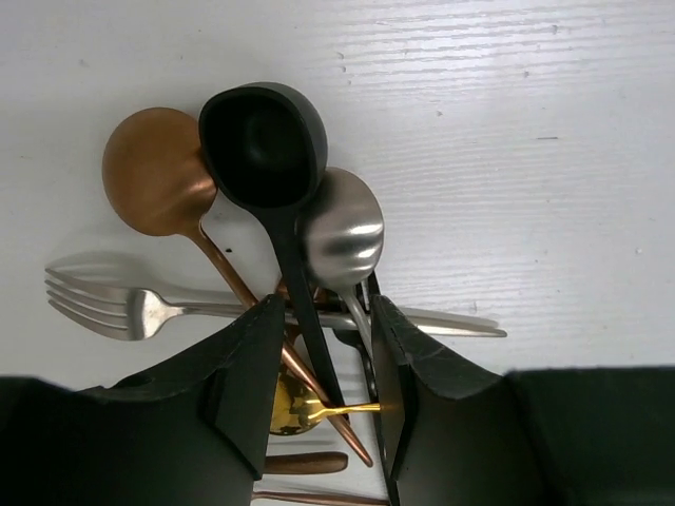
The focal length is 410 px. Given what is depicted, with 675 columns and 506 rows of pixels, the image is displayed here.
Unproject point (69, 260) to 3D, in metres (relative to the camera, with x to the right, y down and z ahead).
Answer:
(-0.122, 0.001, 0.184)

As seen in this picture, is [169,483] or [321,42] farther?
[321,42]

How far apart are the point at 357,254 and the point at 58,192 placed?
0.424 ft

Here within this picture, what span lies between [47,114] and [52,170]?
2.2cm

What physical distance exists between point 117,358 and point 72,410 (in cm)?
18.8

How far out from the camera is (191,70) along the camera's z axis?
0.161 meters

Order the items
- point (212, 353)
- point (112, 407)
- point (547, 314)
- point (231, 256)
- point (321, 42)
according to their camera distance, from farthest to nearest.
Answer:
point (547, 314) > point (231, 256) > point (321, 42) > point (212, 353) > point (112, 407)

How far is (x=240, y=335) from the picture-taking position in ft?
0.335

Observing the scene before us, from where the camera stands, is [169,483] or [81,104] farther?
[81,104]

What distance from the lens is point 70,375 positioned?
0.672 ft

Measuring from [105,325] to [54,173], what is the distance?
2.83 inches

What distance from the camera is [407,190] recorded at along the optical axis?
0.187 meters

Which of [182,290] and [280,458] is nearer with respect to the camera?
[182,290]

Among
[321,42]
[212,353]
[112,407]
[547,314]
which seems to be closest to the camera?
[112,407]

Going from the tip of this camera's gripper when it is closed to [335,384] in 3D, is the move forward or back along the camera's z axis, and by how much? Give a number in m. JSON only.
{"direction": "forward", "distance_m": 0.047}

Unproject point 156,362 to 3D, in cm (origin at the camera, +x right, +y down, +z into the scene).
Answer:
(-9.2, 5.2, 20.6)

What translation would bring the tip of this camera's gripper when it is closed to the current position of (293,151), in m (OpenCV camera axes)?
(-0.012, -0.057, 0.005)

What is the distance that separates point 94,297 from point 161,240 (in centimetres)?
4.3

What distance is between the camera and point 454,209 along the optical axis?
7.55 inches

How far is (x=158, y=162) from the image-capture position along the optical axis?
156mm

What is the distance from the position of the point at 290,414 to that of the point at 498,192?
5.76 inches

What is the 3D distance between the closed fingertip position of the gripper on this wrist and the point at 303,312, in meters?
0.026

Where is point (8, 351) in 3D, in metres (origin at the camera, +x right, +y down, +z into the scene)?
(-0.160, 0.045, 0.197)

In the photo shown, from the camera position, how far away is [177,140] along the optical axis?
0.511 feet

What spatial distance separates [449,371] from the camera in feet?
0.257

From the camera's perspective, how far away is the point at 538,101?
6.99 inches

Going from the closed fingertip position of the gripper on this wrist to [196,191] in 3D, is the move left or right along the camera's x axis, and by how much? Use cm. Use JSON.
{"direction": "left", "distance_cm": 5.0}
